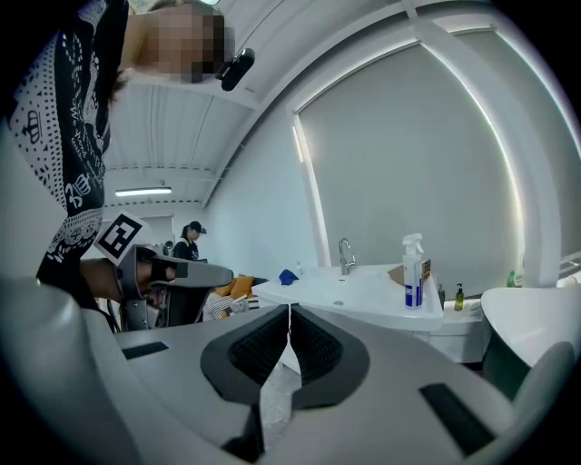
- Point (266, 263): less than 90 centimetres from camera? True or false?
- False.
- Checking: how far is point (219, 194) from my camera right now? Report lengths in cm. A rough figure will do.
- Its depth is about 286 centimetres.
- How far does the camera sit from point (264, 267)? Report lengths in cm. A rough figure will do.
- Around 174 centimetres.
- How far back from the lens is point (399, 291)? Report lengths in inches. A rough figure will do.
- Close to 19 inches.
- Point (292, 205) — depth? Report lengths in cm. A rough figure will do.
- Somewhere near 129 centimetres.
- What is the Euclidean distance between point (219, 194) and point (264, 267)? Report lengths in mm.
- Close to 2208 millimetres.
